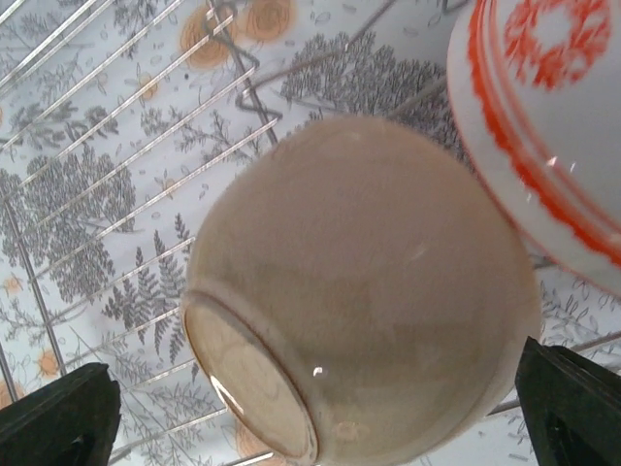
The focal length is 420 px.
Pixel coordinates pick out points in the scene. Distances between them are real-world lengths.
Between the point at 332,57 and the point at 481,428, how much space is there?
203mm

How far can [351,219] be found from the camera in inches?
4.03

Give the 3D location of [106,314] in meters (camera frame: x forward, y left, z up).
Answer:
(0.278, 0.138, -0.055)

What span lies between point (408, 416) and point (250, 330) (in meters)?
0.044

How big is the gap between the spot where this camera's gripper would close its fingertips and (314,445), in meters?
0.019

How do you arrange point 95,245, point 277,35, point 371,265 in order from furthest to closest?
point 95,245 → point 277,35 → point 371,265

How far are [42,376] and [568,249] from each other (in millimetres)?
341

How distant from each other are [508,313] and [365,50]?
16.4cm

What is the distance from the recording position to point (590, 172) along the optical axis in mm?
89

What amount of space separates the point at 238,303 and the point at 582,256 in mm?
83

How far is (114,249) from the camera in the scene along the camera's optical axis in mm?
277

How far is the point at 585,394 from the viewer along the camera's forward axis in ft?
0.237

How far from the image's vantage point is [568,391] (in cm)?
7.7

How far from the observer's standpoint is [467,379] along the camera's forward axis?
0.103m

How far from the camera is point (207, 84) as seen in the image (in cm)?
25.2

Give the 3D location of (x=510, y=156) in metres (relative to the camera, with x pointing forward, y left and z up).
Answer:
(0.099, -0.048, 0.018)

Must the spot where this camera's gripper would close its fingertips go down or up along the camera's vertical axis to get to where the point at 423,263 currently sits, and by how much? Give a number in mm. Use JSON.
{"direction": "up", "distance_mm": 27}

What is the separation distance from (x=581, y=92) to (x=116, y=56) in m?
0.280

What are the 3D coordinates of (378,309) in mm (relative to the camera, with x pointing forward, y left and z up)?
(97, -16, -18)

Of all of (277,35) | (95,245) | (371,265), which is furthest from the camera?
(95,245)

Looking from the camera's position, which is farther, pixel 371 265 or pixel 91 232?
pixel 91 232

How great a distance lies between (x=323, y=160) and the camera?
4.45 inches

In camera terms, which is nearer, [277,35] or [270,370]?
[270,370]

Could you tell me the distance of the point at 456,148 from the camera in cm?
20.3

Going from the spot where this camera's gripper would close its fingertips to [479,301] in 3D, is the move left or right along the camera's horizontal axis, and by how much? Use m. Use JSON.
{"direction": "right", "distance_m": 0.040}

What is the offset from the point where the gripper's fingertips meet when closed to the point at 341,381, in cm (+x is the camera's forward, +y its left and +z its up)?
(0.1, -0.6, 0.1)
